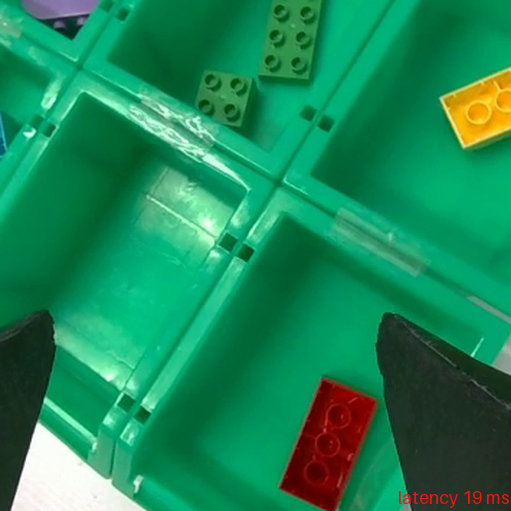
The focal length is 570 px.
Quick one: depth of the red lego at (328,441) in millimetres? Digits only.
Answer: 300
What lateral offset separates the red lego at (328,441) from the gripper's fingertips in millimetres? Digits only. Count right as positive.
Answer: 56
